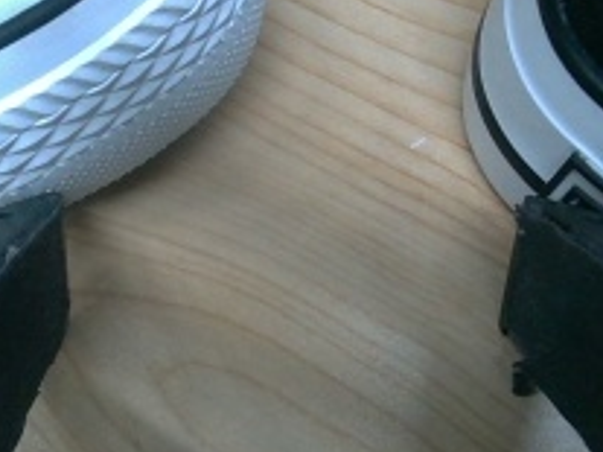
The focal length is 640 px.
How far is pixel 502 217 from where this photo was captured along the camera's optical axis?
12.2 cm

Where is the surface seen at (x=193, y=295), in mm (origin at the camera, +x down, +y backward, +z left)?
(12, -108, 19)

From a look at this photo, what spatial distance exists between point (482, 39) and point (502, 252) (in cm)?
3.8

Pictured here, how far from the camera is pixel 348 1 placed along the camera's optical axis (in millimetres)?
142

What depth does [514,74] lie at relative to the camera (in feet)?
0.337

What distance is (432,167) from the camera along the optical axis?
12.5cm

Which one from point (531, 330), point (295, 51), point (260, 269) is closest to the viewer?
point (531, 330)

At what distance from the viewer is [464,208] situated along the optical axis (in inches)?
4.79

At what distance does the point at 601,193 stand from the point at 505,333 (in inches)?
1.05

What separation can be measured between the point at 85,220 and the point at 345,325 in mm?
50

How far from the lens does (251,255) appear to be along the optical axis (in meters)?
0.113

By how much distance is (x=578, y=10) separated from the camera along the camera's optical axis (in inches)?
3.62

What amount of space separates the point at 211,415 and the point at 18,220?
44mm

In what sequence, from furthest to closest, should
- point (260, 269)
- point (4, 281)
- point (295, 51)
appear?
point (295, 51) → point (260, 269) → point (4, 281)

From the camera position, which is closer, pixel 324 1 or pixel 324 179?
pixel 324 179

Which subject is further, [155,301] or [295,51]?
[295,51]

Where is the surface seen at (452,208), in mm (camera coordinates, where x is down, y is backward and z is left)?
(-3, -121, -28)

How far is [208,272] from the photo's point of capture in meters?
0.110

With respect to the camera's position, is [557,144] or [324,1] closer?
[557,144]

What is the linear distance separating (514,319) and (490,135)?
0.121 ft

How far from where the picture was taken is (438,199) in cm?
12.2

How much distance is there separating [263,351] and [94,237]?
36 millimetres

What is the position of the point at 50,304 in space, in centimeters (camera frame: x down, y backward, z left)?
(1.0, -8.0, 3.3)
